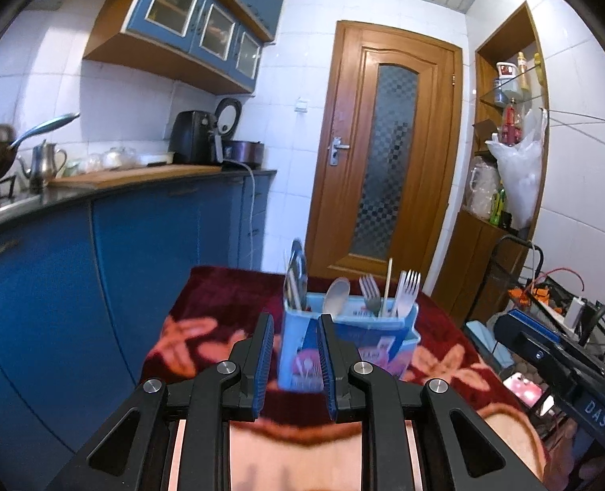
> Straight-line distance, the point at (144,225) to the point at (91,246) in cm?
19
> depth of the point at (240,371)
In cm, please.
8
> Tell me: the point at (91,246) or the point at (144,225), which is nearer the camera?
point at (91,246)
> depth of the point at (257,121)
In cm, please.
148
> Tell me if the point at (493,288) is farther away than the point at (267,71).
no
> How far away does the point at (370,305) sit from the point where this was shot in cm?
33
